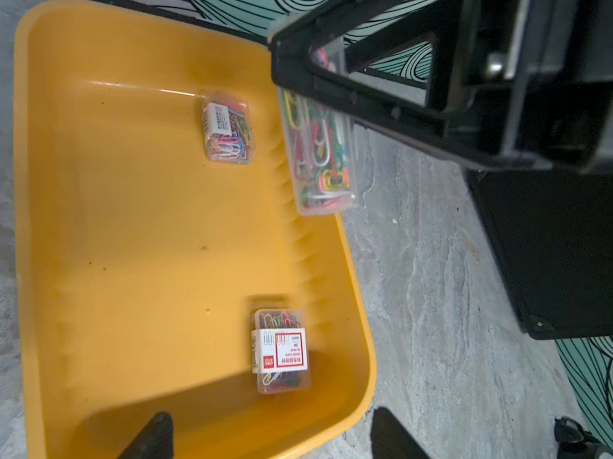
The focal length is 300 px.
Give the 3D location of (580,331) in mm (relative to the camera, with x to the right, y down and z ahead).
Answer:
(384, 138, 476)

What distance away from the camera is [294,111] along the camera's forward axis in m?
0.13

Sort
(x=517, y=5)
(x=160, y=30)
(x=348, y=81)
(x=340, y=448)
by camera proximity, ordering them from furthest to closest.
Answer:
(x=340, y=448), (x=160, y=30), (x=348, y=81), (x=517, y=5)

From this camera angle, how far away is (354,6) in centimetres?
11.0

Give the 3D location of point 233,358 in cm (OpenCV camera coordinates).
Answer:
(-6.9, 11.3, 27.2)

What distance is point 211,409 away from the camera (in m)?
0.25

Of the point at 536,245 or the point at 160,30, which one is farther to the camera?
the point at 536,245

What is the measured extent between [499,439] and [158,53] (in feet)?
1.96

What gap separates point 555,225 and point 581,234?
0.03 m

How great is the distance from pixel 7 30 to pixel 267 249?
311mm

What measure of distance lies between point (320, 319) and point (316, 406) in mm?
80

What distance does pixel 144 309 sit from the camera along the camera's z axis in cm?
24.4

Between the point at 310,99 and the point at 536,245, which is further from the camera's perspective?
the point at 536,245

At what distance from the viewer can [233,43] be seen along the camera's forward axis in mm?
313

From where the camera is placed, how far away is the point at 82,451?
0.18 metres

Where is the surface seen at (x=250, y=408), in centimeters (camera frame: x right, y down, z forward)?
(-5.2, 15.3, 26.4)

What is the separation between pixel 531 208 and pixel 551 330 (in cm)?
17.6

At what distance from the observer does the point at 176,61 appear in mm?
304

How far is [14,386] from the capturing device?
185 mm

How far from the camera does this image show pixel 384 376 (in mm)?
359

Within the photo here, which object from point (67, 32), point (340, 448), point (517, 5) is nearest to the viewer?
point (517, 5)

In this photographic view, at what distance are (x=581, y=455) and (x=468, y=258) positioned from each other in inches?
11.53
